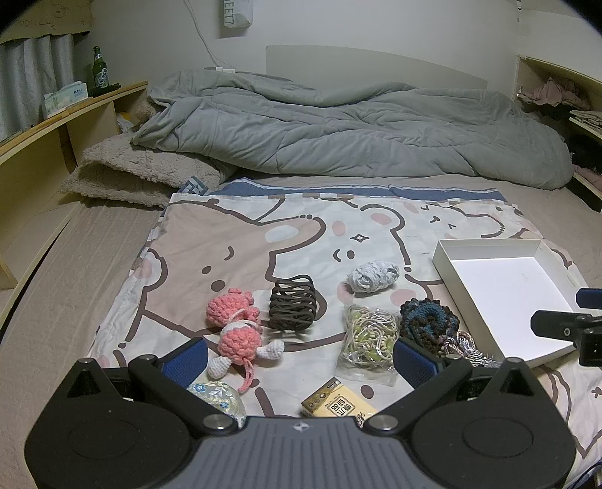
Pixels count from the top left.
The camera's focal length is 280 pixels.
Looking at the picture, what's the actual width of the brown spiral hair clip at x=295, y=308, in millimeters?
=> 64 mm
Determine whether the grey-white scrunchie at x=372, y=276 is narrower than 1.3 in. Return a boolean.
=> False
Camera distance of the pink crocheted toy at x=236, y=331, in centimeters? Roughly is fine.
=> 33 cm from the camera.
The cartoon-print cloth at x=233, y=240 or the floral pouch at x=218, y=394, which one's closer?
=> The floral pouch is the nearer one.
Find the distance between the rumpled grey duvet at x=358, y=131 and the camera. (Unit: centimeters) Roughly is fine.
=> 80 cm.
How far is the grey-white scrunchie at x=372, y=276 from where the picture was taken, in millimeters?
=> Its depth is about 416 mm.
